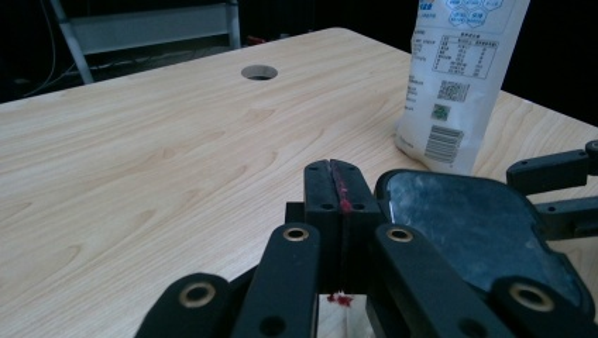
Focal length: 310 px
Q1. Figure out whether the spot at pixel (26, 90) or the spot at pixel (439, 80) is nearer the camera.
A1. Going with the spot at pixel (439, 80).

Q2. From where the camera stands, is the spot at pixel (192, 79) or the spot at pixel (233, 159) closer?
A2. the spot at pixel (233, 159)

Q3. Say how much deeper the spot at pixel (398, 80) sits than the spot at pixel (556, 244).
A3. 19.5 centimetres.

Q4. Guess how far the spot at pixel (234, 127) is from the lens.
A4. The depth is 31.9 centimetres.

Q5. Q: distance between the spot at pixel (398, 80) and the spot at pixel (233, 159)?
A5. It comes to 27.4 centimetres.

